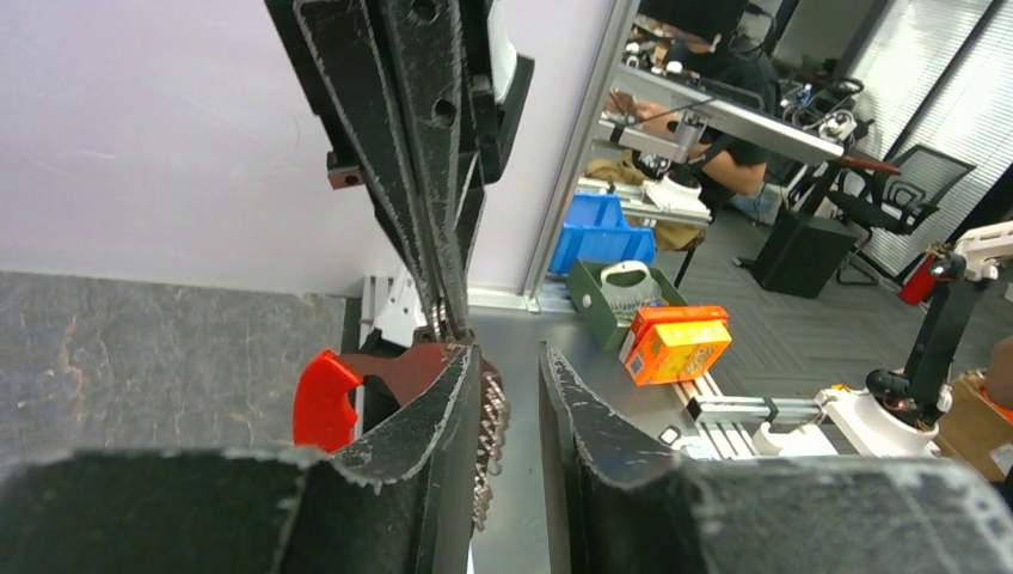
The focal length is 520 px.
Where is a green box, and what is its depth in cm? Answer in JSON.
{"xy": [609, 328], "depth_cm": 85.7}
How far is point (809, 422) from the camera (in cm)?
85.6
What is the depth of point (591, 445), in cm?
7.7
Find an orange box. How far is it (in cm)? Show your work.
Location: (680, 347)
Opposite edges: (629, 356), (726, 347)
Size in pixels = √((726 − 629)² + (356 − 347)²) = 97 px
True size ≈ 15.6 cm
Depth = focal length × true size / size in pixels = 520 × 15.6 / 97 = 83.6 cm
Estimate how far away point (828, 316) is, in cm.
295.1
